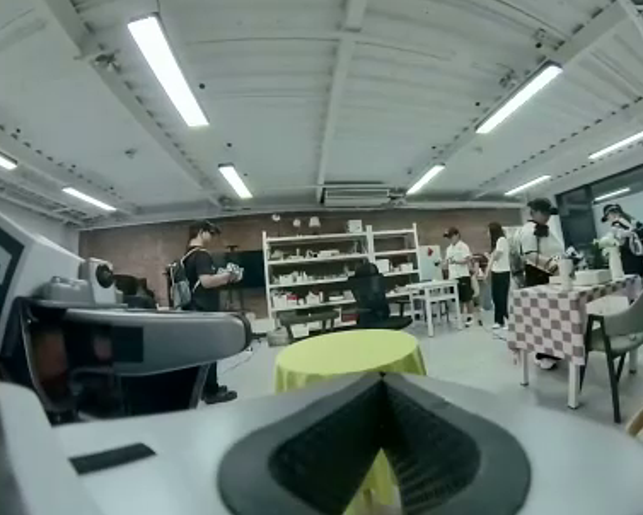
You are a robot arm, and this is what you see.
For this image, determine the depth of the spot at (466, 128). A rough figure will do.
Approximately 9 feet.
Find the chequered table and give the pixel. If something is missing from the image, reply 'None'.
(567, 316)
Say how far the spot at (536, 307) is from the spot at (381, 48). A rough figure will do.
Looks like 8 feet.
